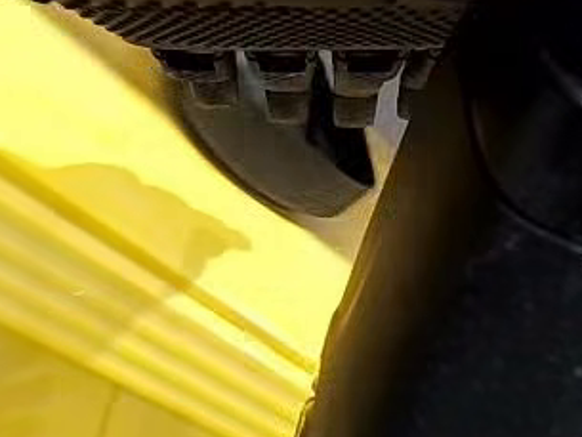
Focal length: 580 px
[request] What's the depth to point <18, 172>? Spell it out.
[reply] two hundred five millimetres
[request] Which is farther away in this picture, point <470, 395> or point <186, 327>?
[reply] point <186, 327>
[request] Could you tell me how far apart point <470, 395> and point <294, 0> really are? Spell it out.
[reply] fifty-eight millimetres
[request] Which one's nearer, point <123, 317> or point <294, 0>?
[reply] point <294, 0>
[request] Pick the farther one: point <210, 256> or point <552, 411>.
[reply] point <210, 256>
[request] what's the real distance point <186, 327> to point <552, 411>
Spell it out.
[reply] one hundred ninety millimetres
